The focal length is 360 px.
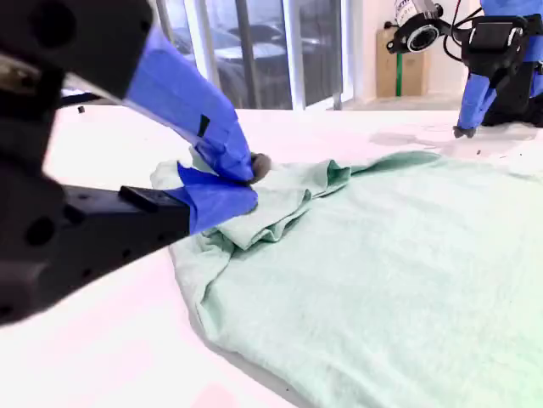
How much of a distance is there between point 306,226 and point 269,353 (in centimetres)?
8.1

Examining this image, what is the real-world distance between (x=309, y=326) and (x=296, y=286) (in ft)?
0.074

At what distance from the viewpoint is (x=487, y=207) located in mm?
186

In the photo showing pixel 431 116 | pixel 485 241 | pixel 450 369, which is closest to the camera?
pixel 450 369

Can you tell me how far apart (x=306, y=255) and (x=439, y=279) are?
5.5 cm

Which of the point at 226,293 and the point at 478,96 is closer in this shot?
the point at 226,293

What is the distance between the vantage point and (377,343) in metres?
0.116

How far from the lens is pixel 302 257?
0.163 meters

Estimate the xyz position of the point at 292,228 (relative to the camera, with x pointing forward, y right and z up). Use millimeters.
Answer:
(187, 1, -18)

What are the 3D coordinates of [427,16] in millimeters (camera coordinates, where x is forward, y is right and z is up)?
(266, 97, 141)

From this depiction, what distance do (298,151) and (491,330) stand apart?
227 millimetres

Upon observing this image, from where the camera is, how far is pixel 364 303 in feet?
0.435

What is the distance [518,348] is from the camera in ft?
0.365

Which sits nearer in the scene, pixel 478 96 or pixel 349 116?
pixel 478 96

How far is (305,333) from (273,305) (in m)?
0.018

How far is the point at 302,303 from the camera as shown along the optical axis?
0.135 m

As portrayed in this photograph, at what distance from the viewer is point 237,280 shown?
5.96 inches

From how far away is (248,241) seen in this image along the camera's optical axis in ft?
0.543

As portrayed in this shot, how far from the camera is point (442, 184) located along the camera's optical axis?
0.705 feet

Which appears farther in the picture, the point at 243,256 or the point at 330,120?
the point at 330,120

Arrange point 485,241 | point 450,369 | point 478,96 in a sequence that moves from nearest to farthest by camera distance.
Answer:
point 450,369 < point 485,241 < point 478,96

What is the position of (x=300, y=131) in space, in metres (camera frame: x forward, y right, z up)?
(0.379, 0.011, 0.075)

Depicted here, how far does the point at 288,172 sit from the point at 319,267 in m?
0.113
